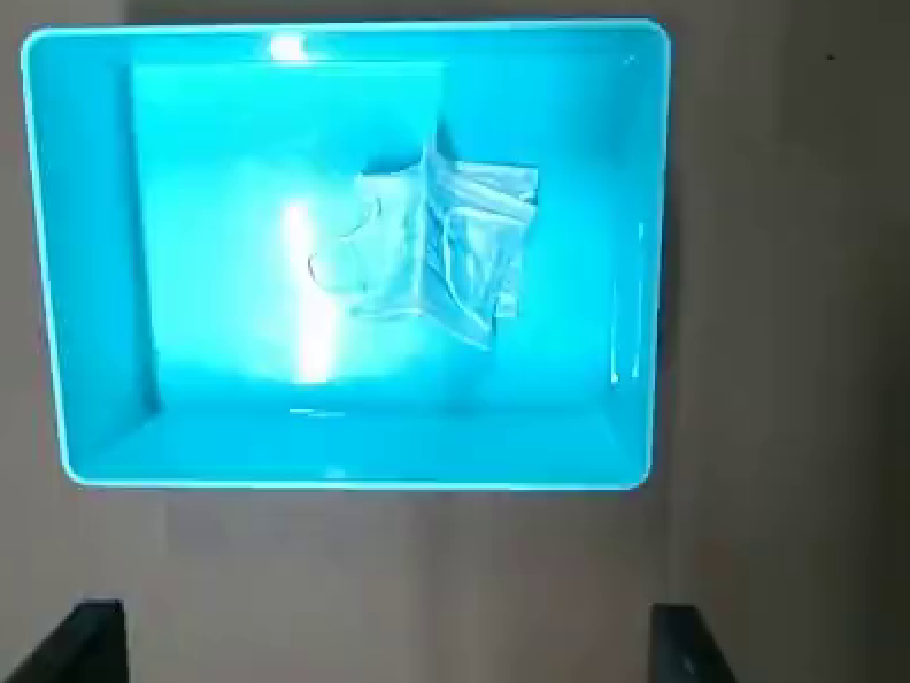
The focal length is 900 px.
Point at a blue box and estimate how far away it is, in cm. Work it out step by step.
Pixel: (371, 477)
Edges: (40, 255), (660, 255)
Apparent size = 660 - 40 = 620 px
Physical size ~ 32.2 cm
Depth = focal length * physical size / apparent size = 900 * 32.2 / 620 = 46.7 cm
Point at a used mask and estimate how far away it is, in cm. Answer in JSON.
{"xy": [449, 238], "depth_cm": 53.6}
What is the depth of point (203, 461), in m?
0.509
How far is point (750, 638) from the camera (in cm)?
60.4
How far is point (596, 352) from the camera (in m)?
0.566
